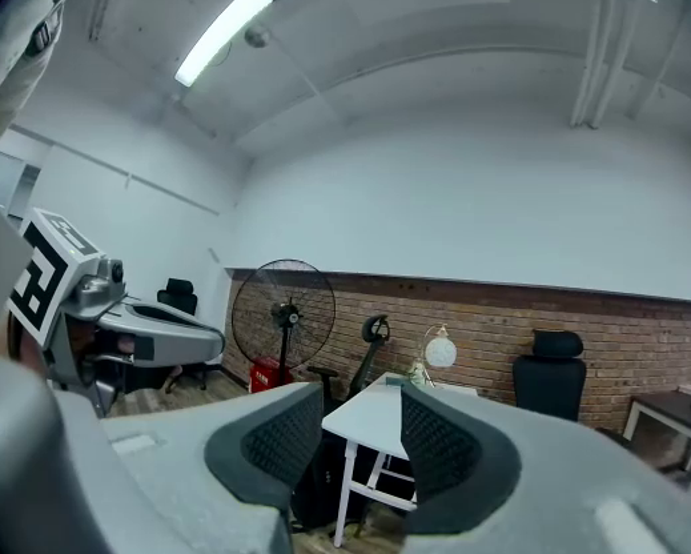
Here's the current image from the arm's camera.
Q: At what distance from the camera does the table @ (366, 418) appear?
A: roughly 2.2 feet
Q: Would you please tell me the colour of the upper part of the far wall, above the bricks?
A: The upper part of the far wall is white.
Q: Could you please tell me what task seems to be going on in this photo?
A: A gripper with open jaws is being moved around a room, with no object held yet.
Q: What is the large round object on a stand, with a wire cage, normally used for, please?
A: Blowing air to cool a room.
